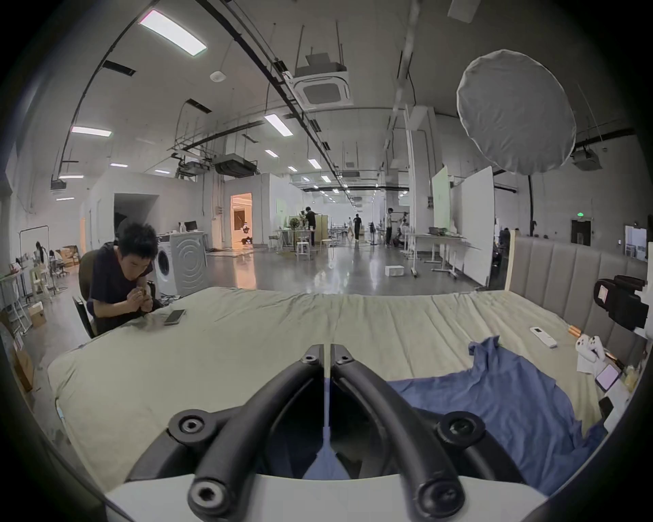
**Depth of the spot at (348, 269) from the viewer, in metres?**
It's 3.84 m away.

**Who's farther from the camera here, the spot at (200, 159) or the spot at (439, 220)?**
It would be the spot at (200, 159).

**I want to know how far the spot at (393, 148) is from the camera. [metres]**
6.04 m, roughly.

